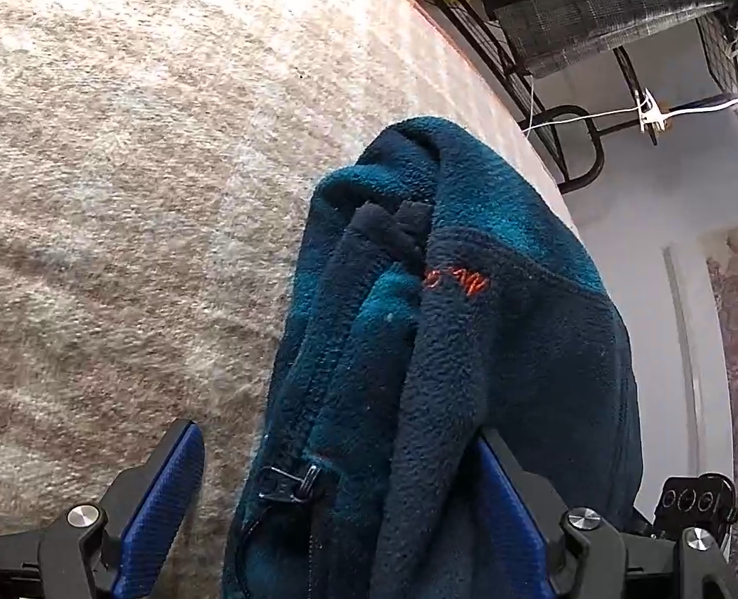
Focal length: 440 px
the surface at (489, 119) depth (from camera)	39.8 cm
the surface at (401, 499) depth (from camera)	9.6 cm
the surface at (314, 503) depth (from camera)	10.2 cm
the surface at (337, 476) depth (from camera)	10.4 cm
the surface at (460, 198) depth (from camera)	13.2 cm
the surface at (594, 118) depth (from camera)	128.4 cm
